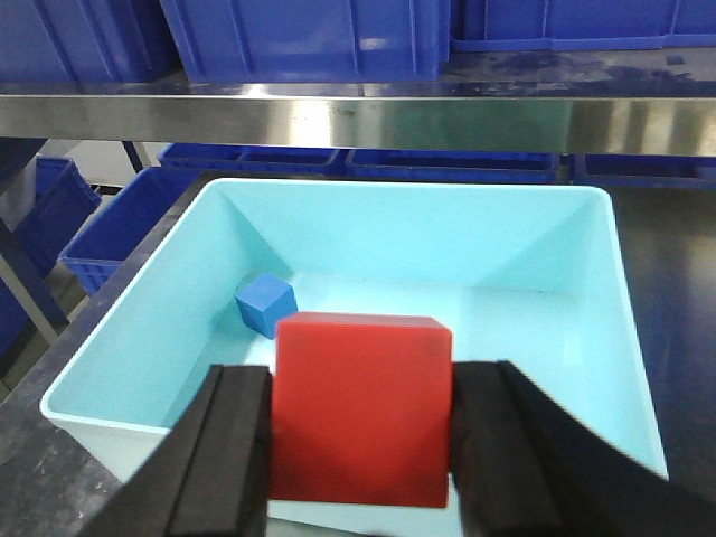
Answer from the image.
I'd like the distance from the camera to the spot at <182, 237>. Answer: Roughly 412 millimetres.
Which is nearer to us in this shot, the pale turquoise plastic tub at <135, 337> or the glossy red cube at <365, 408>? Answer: The glossy red cube.
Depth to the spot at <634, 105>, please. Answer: Roughly 505 millimetres.
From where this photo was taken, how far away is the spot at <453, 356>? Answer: Roughly 412 millimetres.
